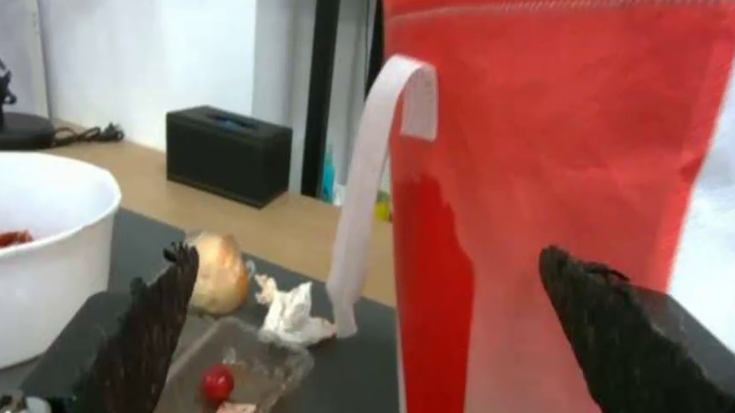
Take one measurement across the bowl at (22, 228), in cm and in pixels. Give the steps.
Actual span ≈ 21.5 cm
Opposite edges: (22, 153), (22, 361)
Apparent span = 361 − 153 = 208 px
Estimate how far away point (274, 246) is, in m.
0.650
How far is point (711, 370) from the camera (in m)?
0.075
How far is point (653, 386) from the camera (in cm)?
8.4
